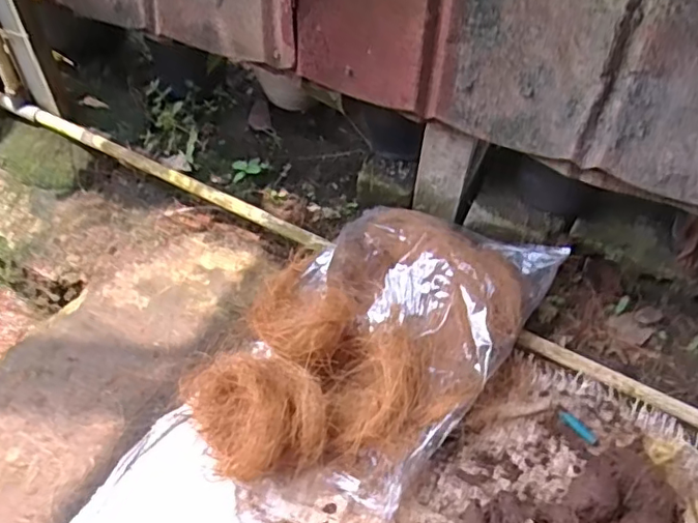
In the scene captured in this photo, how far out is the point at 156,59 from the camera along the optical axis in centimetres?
118.0

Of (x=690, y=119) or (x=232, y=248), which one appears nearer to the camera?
(x=690, y=119)

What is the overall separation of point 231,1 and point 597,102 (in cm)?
49.8

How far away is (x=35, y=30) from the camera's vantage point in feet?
3.34

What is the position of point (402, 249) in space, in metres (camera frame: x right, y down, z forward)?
(0.075, -0.017, 0.856)

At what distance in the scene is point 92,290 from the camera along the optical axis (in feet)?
3.03

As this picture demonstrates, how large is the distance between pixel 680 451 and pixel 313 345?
0.49 metres

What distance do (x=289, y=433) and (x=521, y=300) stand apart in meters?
0.37

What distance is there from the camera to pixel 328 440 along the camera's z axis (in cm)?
68.8

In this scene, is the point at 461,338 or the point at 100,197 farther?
the point at 100,197

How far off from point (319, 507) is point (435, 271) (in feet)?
1.12

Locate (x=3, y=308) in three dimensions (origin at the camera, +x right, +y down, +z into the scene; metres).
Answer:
(-0.624, 0.084, 1.078)

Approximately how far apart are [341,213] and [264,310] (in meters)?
0.35

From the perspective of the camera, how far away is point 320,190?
1.09 metres

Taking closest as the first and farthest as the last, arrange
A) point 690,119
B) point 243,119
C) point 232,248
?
point 690,119 → point 232,248 → point 243,119

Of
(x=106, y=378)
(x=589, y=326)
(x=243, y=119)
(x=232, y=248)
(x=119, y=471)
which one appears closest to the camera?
(x=119, y=471)

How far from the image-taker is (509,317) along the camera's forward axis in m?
0.80

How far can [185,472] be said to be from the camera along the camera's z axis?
2.335 feet

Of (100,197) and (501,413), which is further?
(100,197)

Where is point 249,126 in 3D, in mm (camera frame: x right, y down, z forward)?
(-197, -264, 1195)

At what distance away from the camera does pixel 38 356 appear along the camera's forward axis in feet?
2.70

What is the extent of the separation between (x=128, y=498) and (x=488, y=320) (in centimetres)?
49.3

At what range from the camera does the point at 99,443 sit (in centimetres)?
74.6
